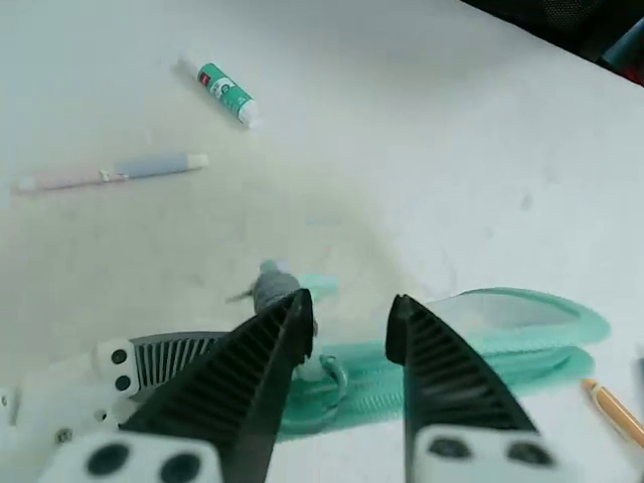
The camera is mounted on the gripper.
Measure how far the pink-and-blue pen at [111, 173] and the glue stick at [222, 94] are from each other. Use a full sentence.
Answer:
From the pink-and-blue pen at [111, 173] to the glue stick at [222, 94] it is 10.4 centimetres.
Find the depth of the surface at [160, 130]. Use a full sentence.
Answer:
From the lens, the surface at [160, 130] is about 36.3 centimetres away.
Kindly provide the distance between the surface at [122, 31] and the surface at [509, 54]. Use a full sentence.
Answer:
Going straight from the surface at [122, 31] to the surface at [509, 54] covers 33.1 centimetres.
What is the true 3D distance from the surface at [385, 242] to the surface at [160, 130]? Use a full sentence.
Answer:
As the crow flies, the surface at [385, 242] to the surface at [160, 130] is 19.8 centimetres.
